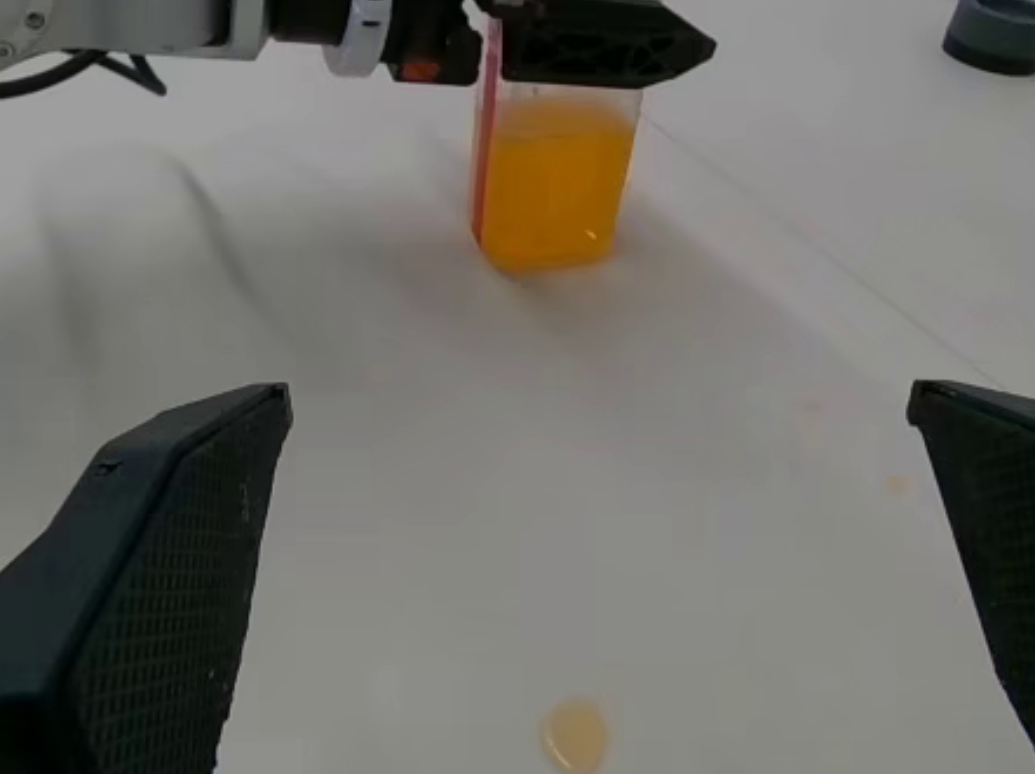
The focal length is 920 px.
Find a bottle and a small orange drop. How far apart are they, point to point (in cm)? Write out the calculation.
Bottle: pixel (557, 181), depth ≈ 34.5 cm
Small orange drop: pixel (576, 732), depth ≈ 21.7 cm
Gap in the image plane ≈ 15.1 cm
Depth gap = 34.5 - 21.7 = 12.8 cm
Total distance = √(gap in the image plane² + depth gap²) = √(15.1² + 12.8²) = 19.8 cm
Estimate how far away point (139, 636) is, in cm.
6.6
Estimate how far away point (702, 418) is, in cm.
31.3
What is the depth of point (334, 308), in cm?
32.9
